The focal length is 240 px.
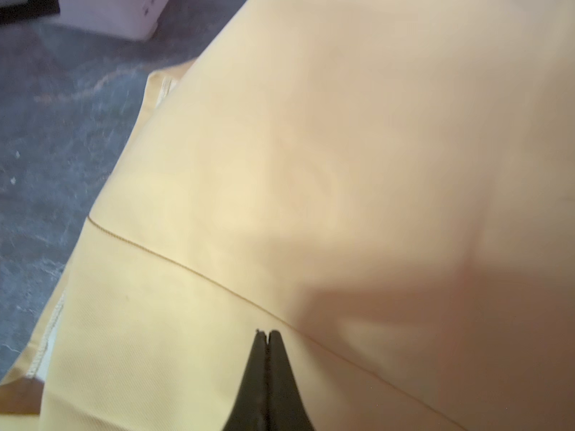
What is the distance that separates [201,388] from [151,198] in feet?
0.294

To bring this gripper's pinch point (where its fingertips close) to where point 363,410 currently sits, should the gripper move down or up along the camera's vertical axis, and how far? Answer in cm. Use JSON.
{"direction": "down", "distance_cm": 2.8}

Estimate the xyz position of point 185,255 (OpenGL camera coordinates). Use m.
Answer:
(-0.051, -0.018, -0.116)

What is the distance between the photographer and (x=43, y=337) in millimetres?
161

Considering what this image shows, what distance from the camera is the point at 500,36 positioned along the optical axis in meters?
0.128

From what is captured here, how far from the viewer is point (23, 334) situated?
0.168 metres

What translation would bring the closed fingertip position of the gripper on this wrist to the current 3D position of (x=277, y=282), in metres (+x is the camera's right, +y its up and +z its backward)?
(0.004, 0.019, -0.020)

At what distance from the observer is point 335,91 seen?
0.120 metres

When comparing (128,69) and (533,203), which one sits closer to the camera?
(533,203)

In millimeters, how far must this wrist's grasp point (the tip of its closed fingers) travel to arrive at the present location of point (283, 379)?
25

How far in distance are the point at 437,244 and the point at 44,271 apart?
10.77 inches

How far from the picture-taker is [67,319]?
0.116 metres

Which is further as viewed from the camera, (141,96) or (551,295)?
(141,96)

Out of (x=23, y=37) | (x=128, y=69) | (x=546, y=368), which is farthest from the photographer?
(x=23, y=37)

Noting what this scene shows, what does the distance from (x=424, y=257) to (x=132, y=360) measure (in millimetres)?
143

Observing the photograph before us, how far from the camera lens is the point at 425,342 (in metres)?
0.108

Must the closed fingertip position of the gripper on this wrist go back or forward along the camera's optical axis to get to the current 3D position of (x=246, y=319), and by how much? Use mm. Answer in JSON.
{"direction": "forward", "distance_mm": 20}

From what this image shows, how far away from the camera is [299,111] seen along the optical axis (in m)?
0.118

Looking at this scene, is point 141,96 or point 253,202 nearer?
point 253,202

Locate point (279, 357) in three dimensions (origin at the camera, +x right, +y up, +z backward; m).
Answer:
(-0.003, -0.043, -0.080)

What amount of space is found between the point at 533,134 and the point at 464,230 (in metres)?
0.056

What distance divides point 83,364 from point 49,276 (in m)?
0.114

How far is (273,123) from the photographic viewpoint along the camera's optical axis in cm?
11.8

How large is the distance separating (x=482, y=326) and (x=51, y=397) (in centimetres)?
20.1

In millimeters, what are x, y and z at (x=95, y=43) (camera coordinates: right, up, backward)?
(-213, 176, -243)

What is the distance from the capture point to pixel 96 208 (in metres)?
0.124

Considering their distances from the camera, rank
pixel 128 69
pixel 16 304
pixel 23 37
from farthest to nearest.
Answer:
pixel 23 37, pixel 128 69, pixel 16 304
